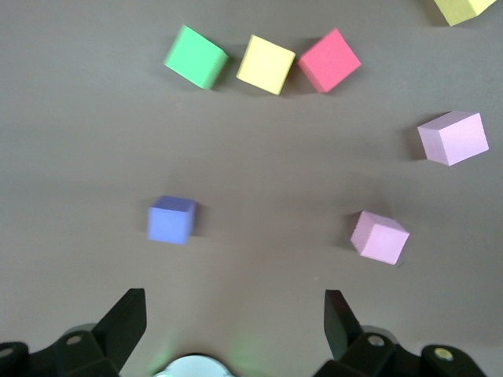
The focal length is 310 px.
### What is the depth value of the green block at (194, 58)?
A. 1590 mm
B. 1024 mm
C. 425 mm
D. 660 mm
C

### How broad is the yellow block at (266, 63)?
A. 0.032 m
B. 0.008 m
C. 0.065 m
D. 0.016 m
C

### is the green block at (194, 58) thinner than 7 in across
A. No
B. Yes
B

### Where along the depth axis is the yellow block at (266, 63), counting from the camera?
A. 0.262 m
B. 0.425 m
B

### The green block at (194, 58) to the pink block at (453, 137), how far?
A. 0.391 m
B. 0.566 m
A

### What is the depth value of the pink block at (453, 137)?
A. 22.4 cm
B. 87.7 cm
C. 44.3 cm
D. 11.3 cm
C

